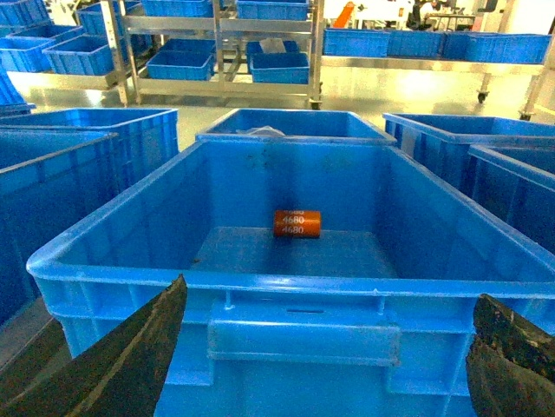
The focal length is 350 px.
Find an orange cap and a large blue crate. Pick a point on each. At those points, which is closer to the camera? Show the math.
Orange cap: pixel (297, 223), depth ≈ 57.4 cm
Large blue crate: pixel (348, 321), depth ≈ 18.4 cm
Depths: 18.4 < 57.4
Answer: large blue crate
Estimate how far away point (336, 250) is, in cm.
56.4
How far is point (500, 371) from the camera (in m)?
0.081
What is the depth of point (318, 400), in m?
0.223
